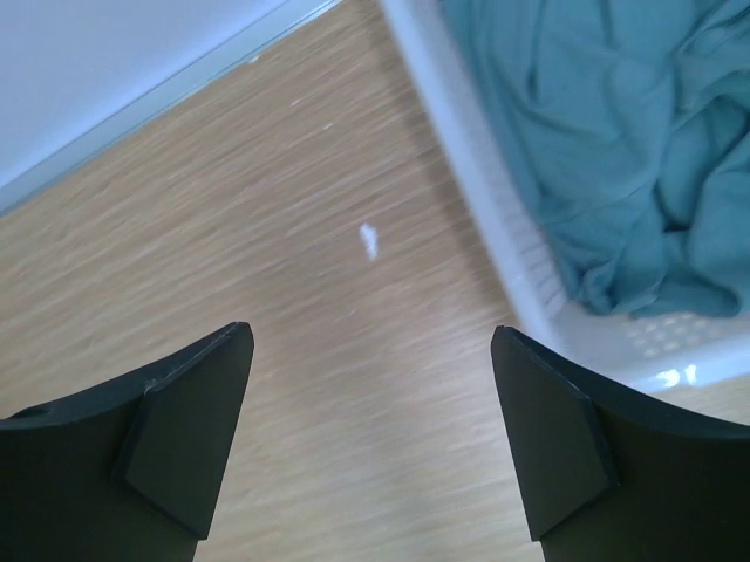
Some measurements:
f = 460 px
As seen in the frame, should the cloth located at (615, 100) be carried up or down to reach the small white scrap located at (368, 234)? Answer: Down
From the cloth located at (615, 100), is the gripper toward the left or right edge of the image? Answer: Left
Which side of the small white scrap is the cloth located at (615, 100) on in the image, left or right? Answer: Right
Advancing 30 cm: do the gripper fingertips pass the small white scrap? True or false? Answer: True
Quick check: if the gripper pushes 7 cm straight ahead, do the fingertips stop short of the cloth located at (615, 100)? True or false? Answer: True
